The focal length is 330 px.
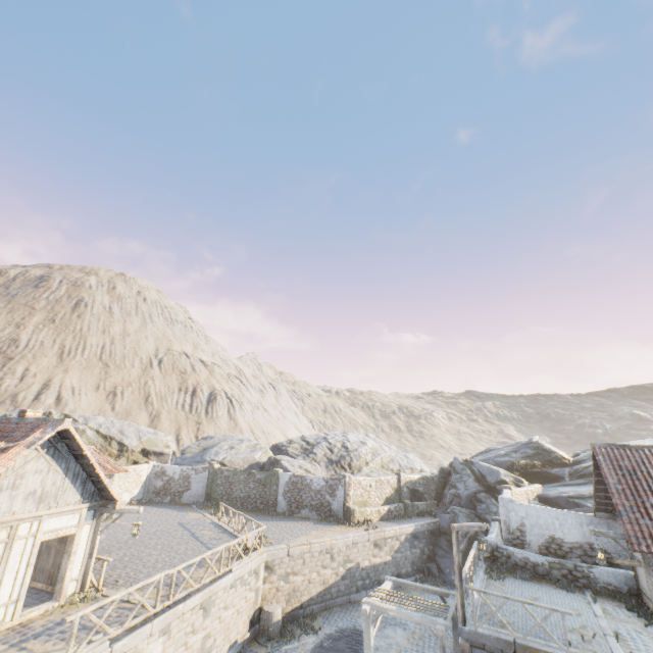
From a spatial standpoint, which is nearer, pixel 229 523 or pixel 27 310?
pixel 229 523

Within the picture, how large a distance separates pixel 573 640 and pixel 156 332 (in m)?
84.1

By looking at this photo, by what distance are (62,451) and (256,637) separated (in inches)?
496

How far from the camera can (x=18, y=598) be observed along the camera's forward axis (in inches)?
400

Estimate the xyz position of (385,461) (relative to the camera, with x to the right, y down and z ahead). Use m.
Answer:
(6.52, 15.02, 36.28)

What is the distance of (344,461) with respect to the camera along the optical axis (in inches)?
1300

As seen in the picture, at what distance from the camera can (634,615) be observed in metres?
12.2

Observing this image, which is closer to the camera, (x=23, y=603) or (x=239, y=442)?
(x=23, y=603)

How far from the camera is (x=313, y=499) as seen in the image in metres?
25.5

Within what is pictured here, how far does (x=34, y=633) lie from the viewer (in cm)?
966

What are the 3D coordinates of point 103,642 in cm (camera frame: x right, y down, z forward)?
(-625, 885, 915)

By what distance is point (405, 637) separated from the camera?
1608cm

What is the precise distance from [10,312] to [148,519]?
61451 millimetres

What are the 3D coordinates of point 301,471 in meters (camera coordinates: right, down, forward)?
(-2.25, 13.09, 29.39)

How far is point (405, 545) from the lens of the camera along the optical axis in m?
22.9

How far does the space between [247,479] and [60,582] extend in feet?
55.7

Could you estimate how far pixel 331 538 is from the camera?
19.7 m

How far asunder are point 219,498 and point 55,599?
57.3 ft

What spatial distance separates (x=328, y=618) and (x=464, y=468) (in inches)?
637

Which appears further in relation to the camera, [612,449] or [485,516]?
[485,516]

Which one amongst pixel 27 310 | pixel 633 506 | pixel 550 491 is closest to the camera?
pixel 633 506

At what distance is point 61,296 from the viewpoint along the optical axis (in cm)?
7031

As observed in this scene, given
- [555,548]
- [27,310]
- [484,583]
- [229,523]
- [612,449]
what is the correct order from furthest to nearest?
1. [27,310]
2. [229,523]
3. [555,548]
4. [484,583]
5. [612,449]
